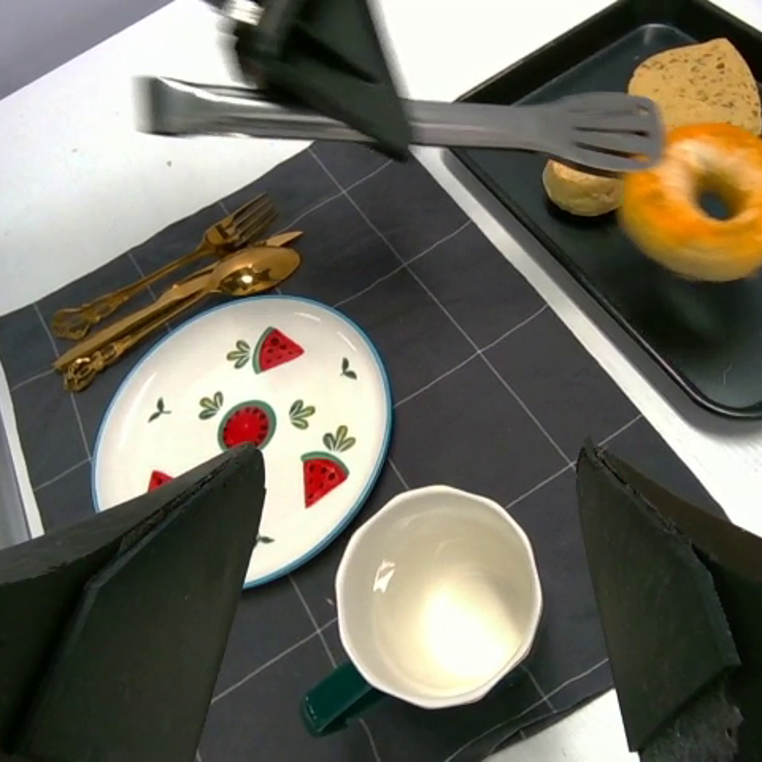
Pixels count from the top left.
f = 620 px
Input: Determine the left-right offset of the black tray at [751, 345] from the fingertips. In inches, please. A rough figure will do. Answer in a sentence.
Output: To line the gripper up with the black tray, it needs to move 8 in to the right.
Input: Along the approach vector, what's the offset from the TCP to the glazed bagel at [723, 159]? In inches, please. A rough figure will do. Answer in a sentence.
Output: The remaining forward travel before the fingers are even with the glazed bagel at [723, 159] is 9 in.
Input: What's the fingertip-to-target distance if the target is the brown slice at [702, 83]? In inches, please. A rough figure will do. Answer in a sentence.
Output: The brown slice at [702, 83] is located 17 in from the end effector's fingertips.
